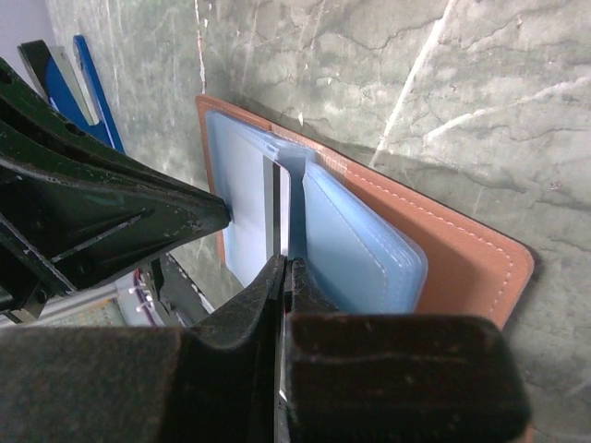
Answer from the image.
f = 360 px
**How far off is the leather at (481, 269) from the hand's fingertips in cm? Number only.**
7.6

